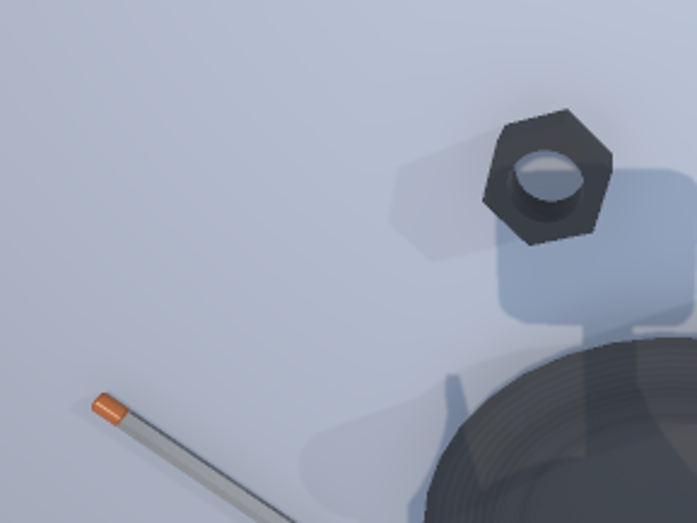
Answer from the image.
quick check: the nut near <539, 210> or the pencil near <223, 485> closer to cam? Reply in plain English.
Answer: The nut, it seems.
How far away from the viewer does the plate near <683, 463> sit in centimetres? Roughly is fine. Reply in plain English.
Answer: Its depth is about 24 cm.
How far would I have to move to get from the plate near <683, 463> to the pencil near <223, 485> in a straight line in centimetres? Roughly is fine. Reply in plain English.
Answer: Roughly 17 cm in a straight line.
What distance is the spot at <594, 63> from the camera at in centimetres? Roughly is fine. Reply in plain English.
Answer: Estimated at 20 cm.
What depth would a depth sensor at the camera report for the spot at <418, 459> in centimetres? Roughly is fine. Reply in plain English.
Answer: 28 cm.
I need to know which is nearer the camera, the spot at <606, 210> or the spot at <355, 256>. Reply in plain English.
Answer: It's the spot at <606, 210>.
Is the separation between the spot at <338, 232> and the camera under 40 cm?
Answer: yes
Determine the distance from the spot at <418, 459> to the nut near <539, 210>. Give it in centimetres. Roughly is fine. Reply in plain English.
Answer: Approximately 11 cm.
